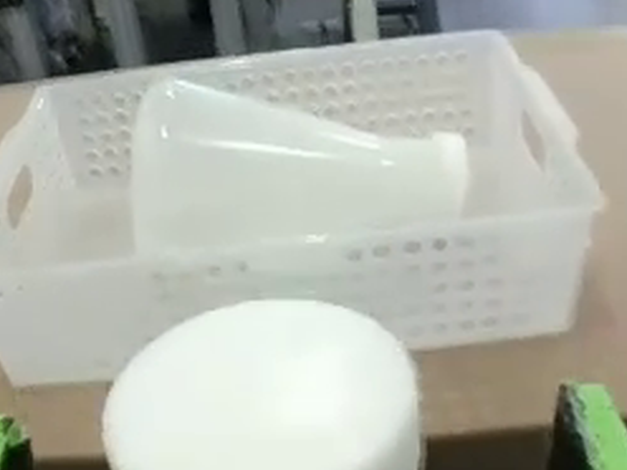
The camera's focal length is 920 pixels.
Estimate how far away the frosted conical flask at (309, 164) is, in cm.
45.7
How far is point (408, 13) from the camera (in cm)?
300.7
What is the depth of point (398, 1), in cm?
304.3
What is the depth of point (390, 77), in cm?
53.6
